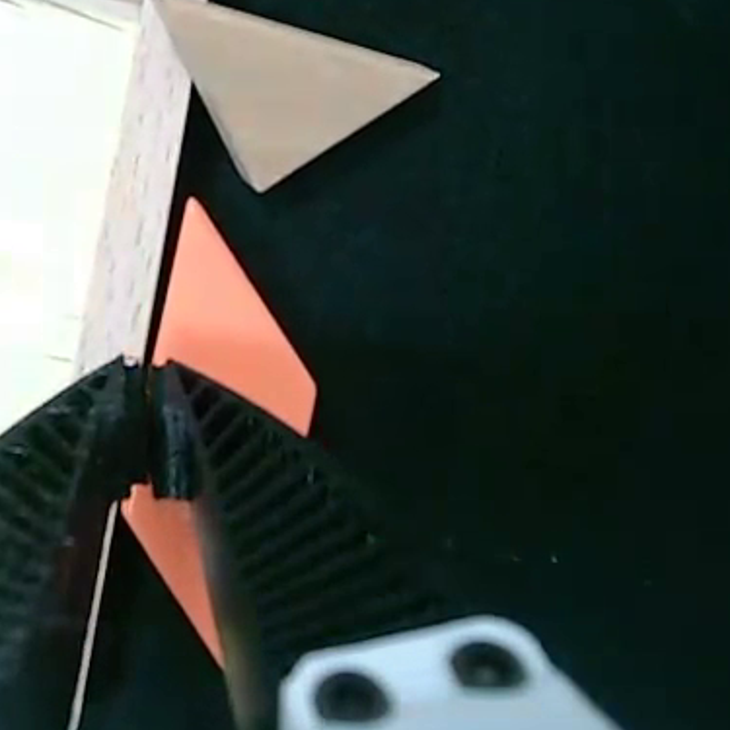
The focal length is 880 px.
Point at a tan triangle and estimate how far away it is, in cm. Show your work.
Position in the image: (289, 92)
Edges: (251, 186), (297, 29)
Apparent size = sqrt((297 - 251)^2 + (186 - 29)^2) = 164 px
Real size ≈ 2.6 cm
Distance from the camera = focal length * real size / apparent size = 880 * 2.6 / 164 = 14.0 cm
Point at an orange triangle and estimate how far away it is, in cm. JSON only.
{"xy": [219, 329], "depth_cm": 14.2}
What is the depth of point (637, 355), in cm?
14.7
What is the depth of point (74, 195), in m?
0.141
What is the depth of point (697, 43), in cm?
15.0
